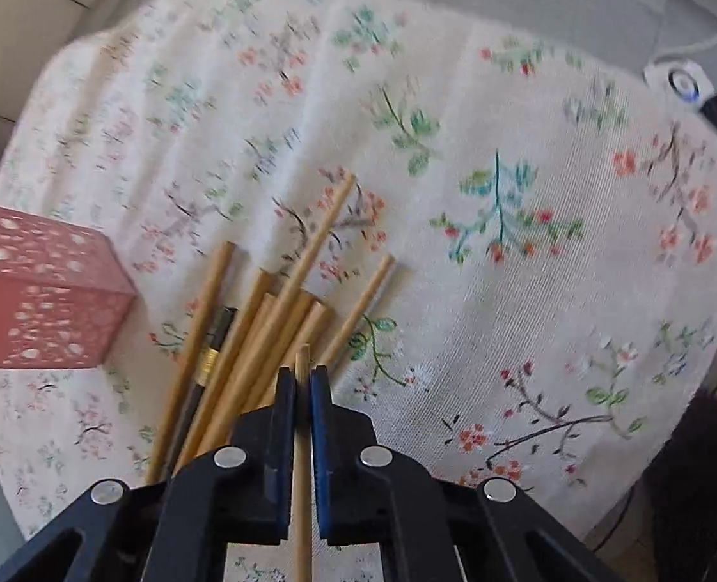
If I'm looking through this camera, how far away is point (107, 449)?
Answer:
21.0 cm
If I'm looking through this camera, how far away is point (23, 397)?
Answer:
26.7 cm
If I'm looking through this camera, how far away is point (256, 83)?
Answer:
19.0 cm
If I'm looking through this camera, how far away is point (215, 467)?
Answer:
7.2 cm
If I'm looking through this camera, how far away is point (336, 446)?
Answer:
8.5 cm
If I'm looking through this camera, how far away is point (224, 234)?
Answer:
18.5 cm
